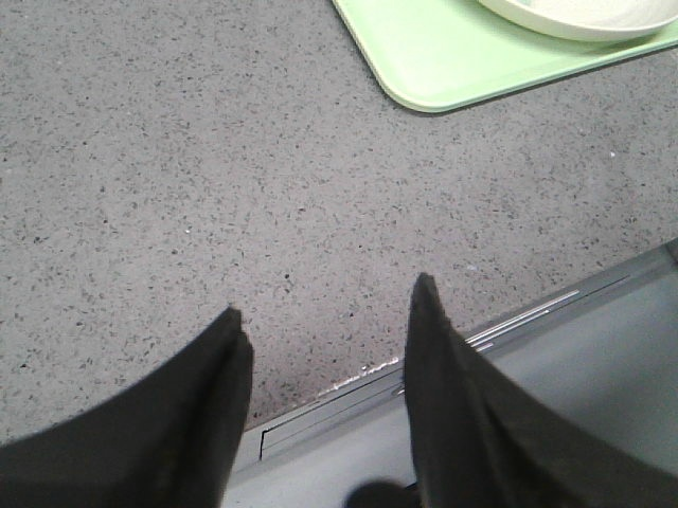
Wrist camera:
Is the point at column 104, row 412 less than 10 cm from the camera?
Yep.

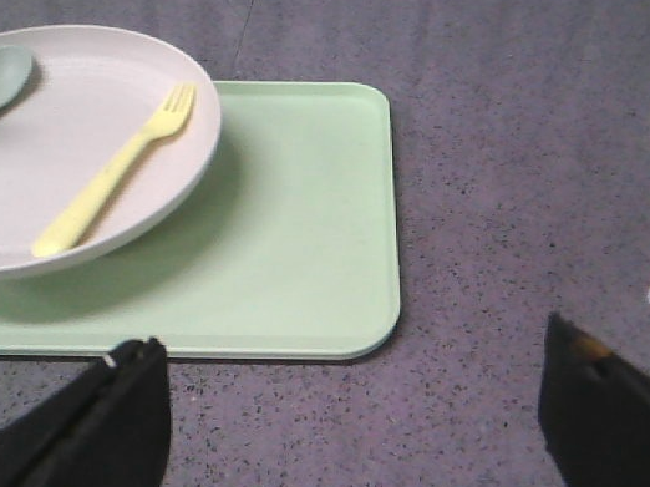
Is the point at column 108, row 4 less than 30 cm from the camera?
Nope.

